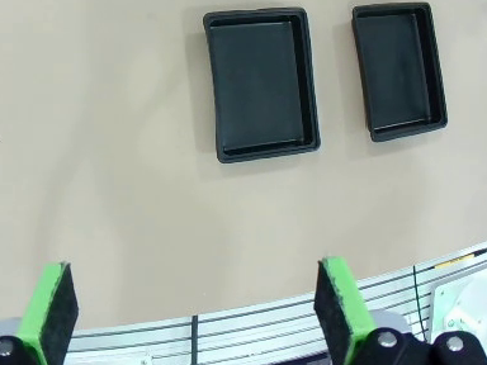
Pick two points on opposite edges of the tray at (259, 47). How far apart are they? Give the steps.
Physical span ≈ 18.9 cm
Opposite edges: (255, 10), (269, 156)
Apparent span = √((269 − 255)² + (156 − 10)²) = 147 px
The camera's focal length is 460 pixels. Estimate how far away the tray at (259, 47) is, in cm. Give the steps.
Depth = focal length × physical span / apparent span = 460 × 18.9 / 147 = 59.1 cm
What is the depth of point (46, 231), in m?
0.57
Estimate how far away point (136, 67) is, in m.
0.58
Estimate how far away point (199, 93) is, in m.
0.59
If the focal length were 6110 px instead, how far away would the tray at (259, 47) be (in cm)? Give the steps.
Depth = focal length × physical span / apparent span = 6110 × 18.9 / 147 = 785.6 cm
